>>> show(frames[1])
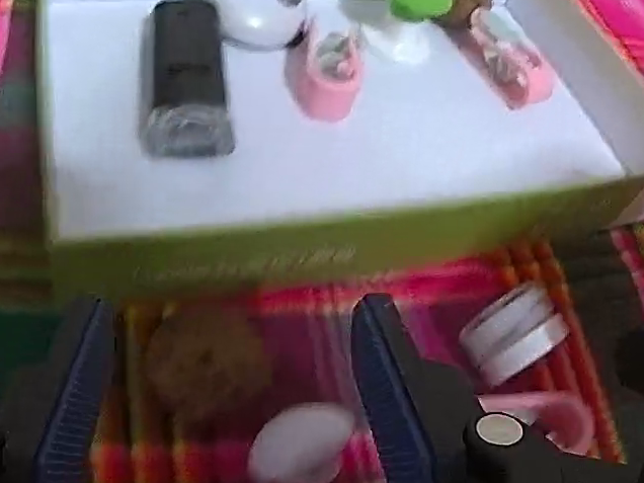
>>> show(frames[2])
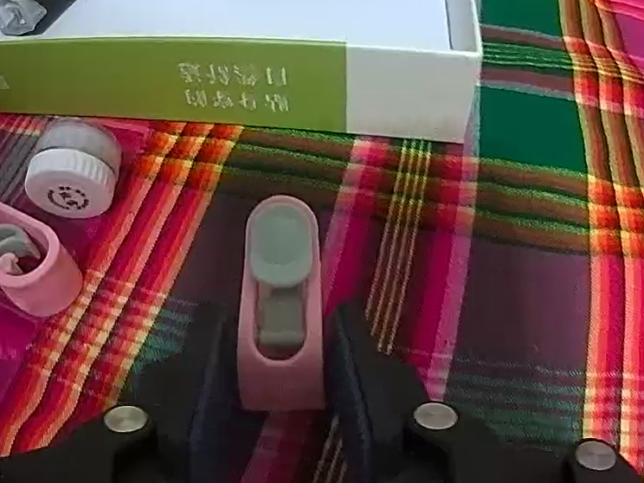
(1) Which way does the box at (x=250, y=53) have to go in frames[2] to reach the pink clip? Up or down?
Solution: down
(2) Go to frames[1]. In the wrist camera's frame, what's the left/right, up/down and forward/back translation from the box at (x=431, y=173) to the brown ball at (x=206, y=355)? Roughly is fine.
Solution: left 8 cm, then down 4 cm, then back 8 cm
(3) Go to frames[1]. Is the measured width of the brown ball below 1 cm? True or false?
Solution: false
